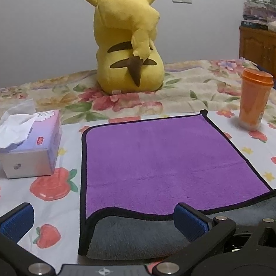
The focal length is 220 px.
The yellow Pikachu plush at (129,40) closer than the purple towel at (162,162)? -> Nope.
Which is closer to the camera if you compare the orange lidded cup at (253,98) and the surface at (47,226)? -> The surface at (47,226).
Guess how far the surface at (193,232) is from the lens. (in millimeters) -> Approximately 113mm.
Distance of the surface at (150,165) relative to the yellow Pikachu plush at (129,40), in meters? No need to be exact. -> Approximately 0.46m.
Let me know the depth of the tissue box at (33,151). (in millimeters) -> Approximately 312mm.
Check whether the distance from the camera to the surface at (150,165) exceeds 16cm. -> Yep.
